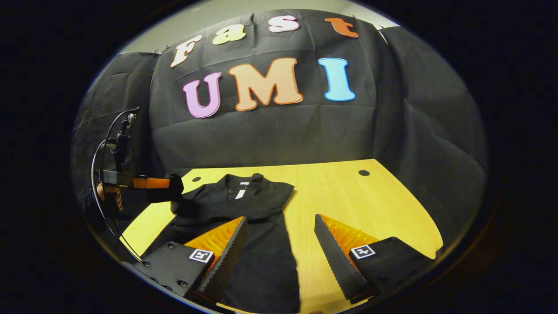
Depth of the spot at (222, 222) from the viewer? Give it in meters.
The range from the camera to the spot at (222, 222) is 0.386 meters.

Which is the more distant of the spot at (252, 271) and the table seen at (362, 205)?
From the camera's viewpoint, the farther of the spot at (252, 271) and the table seen at (362, 205) is the table seen at (362, 205).

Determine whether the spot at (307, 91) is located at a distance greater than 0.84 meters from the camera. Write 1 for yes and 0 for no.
0

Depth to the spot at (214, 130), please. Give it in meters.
The photo places the spot at (214, 130) at a depth of 0.768 meters.

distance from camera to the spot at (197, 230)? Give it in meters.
The depth of the spot at (197, 230) is 0.353 meters.

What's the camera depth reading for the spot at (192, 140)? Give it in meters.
The depth of the spot at (192, 140) is 0.814 meters.

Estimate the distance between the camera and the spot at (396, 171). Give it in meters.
Along the camera's viewing axis, the spot at (396, 171) is 0.681 meters out.

